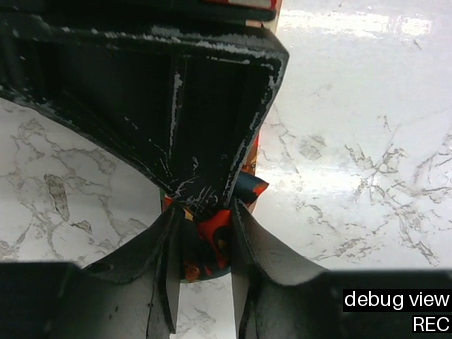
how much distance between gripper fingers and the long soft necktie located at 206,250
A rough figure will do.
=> 2 centimetres
